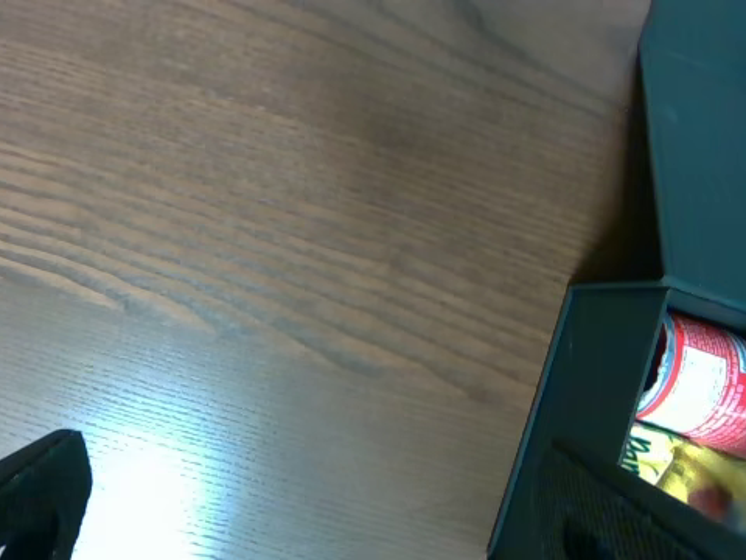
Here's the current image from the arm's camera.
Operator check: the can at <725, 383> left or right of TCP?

For the can at <725, 383>, it's right.

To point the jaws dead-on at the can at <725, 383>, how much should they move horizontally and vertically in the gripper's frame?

Move 20.9cm to the right and 8.4cm down.

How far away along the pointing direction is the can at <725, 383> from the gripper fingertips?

13.2cm along the approach axis.

